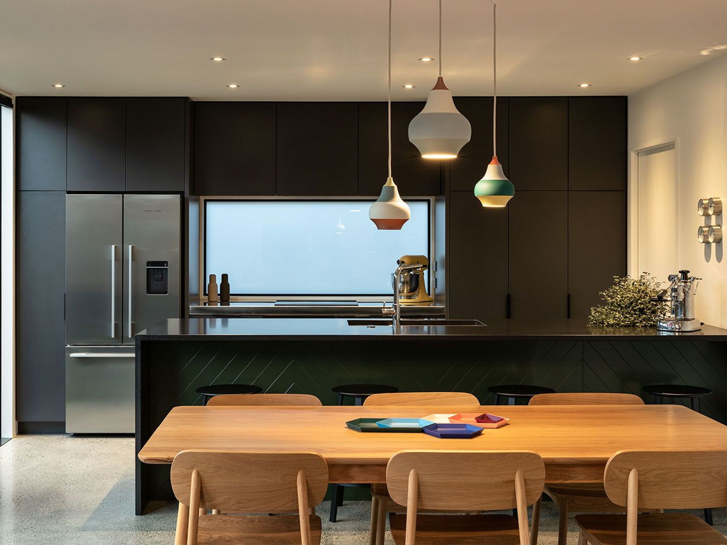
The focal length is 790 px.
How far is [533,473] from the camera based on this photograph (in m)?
2.38

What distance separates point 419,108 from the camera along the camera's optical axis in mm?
6117

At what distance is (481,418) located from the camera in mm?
2959

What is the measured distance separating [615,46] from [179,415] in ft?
10.1

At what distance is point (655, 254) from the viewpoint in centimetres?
552

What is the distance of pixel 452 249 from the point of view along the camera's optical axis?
235 inches

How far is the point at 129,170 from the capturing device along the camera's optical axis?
596 cm

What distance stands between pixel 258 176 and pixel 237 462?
400 centimetres

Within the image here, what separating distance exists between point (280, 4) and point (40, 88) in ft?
9.01

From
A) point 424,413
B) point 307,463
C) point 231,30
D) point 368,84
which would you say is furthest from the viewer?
point 368,84

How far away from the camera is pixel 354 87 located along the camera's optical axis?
5.59m

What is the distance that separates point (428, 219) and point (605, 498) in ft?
12.4

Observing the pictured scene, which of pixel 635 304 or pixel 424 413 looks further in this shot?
pixel 635 304

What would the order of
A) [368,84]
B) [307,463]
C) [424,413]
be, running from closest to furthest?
[307,463]
[424,413]
[368,84]

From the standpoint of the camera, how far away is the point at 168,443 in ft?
8.54

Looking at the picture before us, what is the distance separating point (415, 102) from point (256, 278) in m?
2.01

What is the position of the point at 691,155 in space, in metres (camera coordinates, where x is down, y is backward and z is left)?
(-0.72, -4.88, -2.02)

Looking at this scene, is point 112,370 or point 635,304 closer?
point 635,304

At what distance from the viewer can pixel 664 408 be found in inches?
128

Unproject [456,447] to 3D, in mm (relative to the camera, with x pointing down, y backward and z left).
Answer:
(570, -2574, -301)

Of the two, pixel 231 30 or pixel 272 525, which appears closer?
pixel 272 525

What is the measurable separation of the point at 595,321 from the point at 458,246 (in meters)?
1.57

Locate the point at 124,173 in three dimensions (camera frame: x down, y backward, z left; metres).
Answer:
(-0.75, -5.96, 1.80)
